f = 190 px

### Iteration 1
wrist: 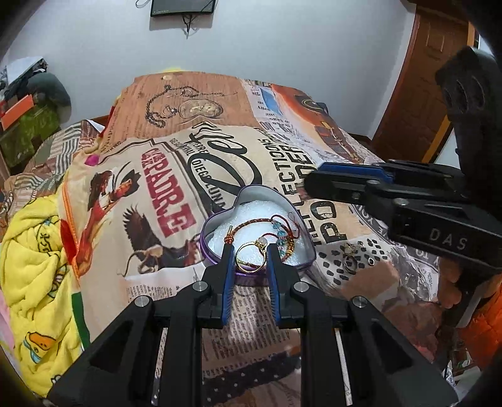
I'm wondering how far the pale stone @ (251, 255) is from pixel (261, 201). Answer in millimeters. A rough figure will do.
about 66 mm

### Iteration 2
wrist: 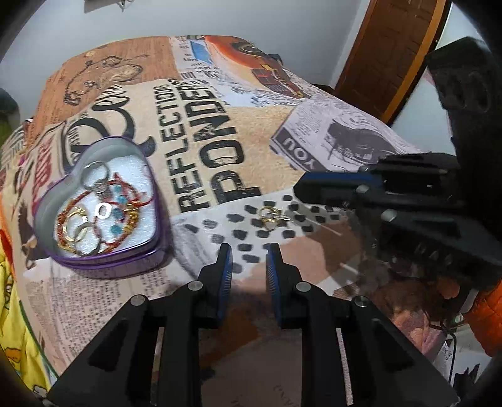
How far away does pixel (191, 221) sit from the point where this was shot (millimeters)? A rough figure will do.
about 131 mm
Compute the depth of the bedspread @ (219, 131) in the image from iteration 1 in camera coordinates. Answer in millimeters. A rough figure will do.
about 332 mm
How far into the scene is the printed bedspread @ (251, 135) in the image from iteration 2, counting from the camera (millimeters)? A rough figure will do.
about 184 mm
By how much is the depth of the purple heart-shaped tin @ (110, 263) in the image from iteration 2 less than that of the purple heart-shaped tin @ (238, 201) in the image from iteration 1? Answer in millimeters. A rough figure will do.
115 mm
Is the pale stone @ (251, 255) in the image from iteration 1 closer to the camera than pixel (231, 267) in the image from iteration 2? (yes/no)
no
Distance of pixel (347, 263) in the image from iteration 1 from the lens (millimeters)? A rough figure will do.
about 204 mm
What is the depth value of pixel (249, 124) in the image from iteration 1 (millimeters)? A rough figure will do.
about 474 mm
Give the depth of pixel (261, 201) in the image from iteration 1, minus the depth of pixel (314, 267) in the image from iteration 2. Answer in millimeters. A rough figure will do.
73 mm
